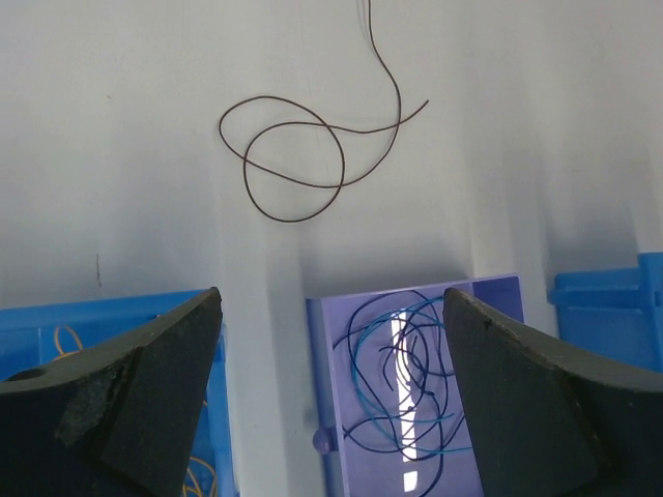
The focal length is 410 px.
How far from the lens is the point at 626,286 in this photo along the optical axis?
0.333m

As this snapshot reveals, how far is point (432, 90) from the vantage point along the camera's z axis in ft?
1.340

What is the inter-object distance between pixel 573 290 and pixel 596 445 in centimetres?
37.9

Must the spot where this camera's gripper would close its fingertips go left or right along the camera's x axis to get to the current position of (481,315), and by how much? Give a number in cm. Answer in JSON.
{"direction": "right", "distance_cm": 4.3}

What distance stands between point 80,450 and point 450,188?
381mm

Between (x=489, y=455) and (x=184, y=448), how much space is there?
0.084m

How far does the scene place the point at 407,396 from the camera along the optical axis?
1.195 ft

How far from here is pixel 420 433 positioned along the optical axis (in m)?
0.363

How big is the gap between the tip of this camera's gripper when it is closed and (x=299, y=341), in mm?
212

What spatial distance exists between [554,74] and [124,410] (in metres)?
0.521

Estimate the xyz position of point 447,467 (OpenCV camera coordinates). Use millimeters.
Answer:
(102, 197, 367)

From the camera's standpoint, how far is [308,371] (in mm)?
348

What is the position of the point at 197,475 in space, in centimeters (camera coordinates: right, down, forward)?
(-10.8, 17.6, 31.5)

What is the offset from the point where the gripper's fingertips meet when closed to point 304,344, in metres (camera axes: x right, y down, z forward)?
(-0.025, 0.063, 0.202)

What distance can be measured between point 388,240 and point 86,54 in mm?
303

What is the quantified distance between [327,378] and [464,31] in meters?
0.379

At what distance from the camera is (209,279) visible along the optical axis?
33.8cm

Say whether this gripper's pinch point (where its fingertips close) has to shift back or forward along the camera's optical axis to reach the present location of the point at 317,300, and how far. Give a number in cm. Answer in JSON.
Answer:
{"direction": "forward", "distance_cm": 15.6}

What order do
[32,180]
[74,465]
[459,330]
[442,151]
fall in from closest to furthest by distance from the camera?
[74,465], [459,330], [32,180], [442,151]

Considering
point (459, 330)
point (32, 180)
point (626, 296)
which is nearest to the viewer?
point (459, 330)

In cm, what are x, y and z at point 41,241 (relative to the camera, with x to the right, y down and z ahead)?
(-22.7, -0.8, 31.1)

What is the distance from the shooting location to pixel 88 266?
317 mm

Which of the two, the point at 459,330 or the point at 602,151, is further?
the point at 602,151

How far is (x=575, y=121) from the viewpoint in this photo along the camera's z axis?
1.470 ft

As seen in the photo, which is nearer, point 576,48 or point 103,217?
point 103,217

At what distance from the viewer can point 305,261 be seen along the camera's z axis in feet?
1.178

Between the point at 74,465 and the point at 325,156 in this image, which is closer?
the point at 74,465
